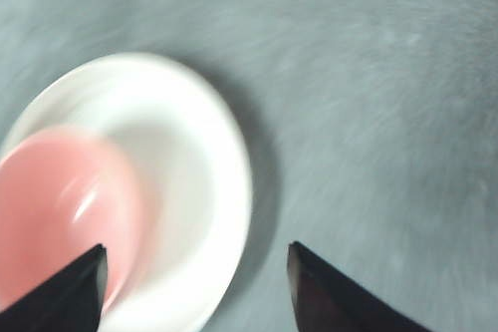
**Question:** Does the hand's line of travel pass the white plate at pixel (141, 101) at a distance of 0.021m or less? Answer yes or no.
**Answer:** no

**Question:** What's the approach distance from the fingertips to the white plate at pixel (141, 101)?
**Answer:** 0.195m

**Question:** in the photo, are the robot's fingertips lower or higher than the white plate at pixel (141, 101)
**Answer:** lower

